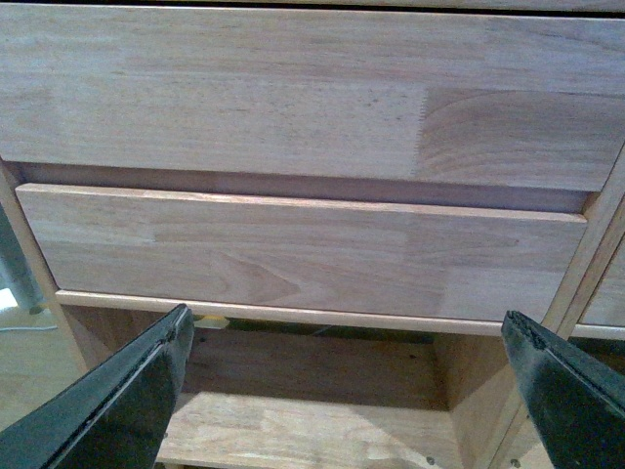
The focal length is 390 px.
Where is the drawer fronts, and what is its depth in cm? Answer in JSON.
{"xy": [304, 249], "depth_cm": 39.0}
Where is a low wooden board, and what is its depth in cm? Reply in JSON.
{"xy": [294, 430], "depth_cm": 68.4}
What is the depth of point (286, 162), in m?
0.343
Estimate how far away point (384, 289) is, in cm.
41.1
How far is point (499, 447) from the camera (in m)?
0.557
